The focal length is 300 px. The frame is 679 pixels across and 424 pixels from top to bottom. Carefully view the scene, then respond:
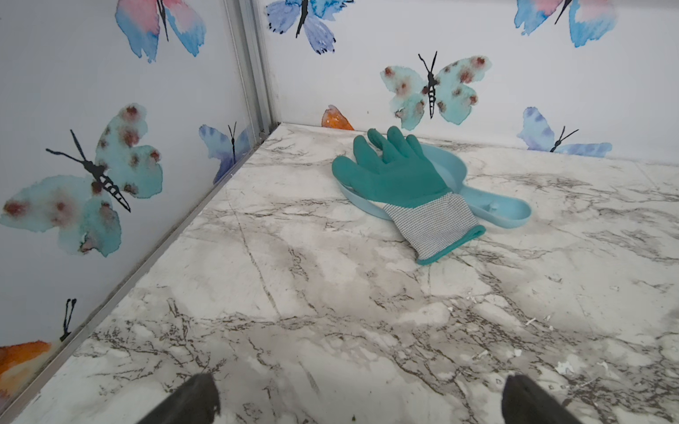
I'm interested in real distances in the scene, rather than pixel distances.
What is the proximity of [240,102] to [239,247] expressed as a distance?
0.884ft

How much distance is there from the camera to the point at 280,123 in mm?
525

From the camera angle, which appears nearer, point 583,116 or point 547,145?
point 583,116

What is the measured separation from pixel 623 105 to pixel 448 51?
0.800 feet

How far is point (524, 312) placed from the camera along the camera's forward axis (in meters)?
0.228

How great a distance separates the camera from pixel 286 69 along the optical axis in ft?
1.545

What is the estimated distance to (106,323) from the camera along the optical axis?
9.38 inches

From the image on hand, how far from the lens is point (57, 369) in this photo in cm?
21.8

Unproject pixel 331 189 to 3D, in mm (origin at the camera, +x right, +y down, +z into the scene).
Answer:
(-8, -24, 347)

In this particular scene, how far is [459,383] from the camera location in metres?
0.192

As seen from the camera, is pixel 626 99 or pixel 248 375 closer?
pixel 248 375

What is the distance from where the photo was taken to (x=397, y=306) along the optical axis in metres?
0.236

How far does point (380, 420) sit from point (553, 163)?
37.9 cm

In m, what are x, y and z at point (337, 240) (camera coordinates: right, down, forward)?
(-0.001, 0.026, 0.289)

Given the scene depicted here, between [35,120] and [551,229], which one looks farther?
[551,229]

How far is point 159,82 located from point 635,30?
0.553 meters

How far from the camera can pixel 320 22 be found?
42.2 centimetres

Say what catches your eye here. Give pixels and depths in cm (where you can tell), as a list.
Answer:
- light blue scoop [502, 212]
- teal glove [392, 173]: 32.4 cm
